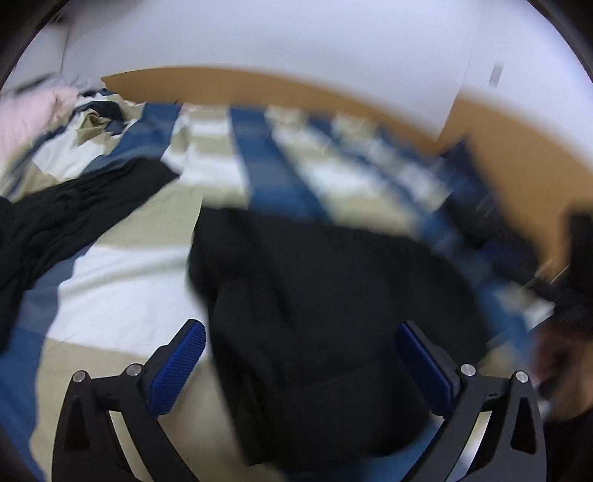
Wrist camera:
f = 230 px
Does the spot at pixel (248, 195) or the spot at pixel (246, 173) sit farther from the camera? The spot at pixel (246, 173)
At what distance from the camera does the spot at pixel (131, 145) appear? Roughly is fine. About 38 cm
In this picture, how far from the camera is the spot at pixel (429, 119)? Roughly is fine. About 94 cm
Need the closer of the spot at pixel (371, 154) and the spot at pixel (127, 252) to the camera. The spot at pixel (127, 252)
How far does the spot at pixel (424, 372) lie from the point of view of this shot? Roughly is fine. About 7 cm
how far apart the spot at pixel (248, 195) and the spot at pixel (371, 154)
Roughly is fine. About 59 cm
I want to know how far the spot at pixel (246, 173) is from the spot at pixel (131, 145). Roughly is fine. About 31 cm
